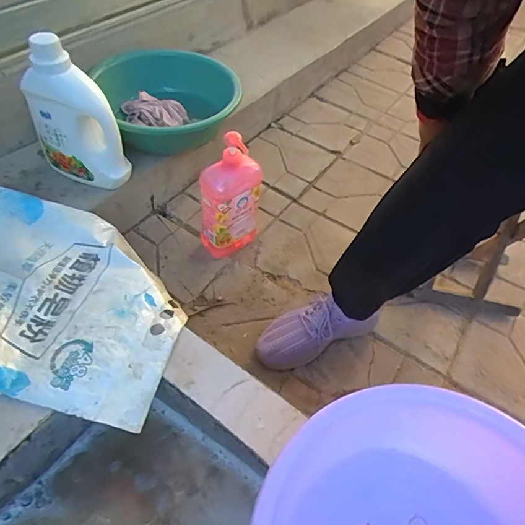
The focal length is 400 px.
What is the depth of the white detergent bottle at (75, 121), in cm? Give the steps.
Edges: (42, 32), (98, 187)
Real span: about 30.0 cm
Span in pixels = sqrt((98 - 42)^2 + (187 - 32)^2) = 165 px
Distance from the camera = focal length * real span / span in pixels = 400 * 30.0 / 165 = 72.7 cm
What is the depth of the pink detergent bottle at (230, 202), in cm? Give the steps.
Edges: (228, 131), (228, 255)
Real span: about 24.9 cm
Span in pixels = 255 - 131 = 124 px
Distance from the camera = focal length * real span / span in pixels = 400 * 24.9 / 124 = 80.3 cm
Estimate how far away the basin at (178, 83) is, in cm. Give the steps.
Edges: (89, 77), (238, 77)
Real span: about 34.4 cm
Span in pixels = 238 - 89 = 149 px
Distance from the camera = focal length * real span / span in pixels = 400 * 34.4 / 149 = 92.3 cm
